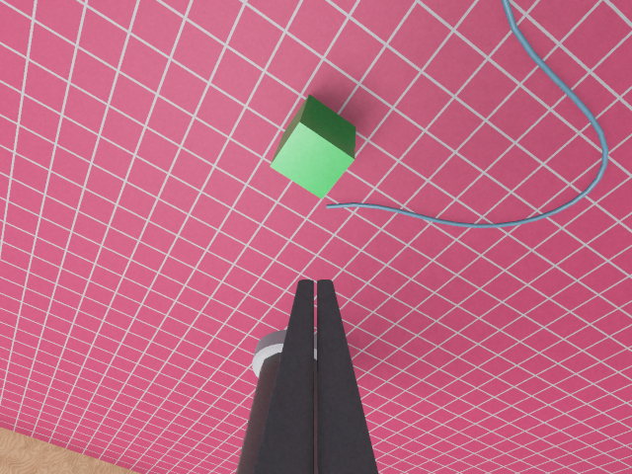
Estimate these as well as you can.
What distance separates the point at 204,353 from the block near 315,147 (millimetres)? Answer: The estimated distance from the block near 315,147 to the point at 204,353 is 305 mm.
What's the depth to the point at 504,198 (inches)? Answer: The point at 504,198 lies at roughly 11.2 in from the camera.
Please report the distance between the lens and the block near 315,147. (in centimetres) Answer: Measured from the camera, the block near 315,147 is 22.1 cm away.
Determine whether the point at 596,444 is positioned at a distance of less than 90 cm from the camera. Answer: yes
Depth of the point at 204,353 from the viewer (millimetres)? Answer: The point at 204,353 sits 435 mm from the camera.
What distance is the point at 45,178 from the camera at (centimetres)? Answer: Looking through the camera, the point at 45,178 is about 31.2 cm away.
